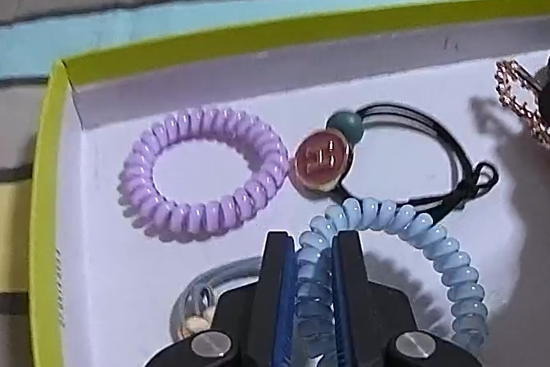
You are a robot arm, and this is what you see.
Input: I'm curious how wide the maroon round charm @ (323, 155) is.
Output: 1.8 cm.
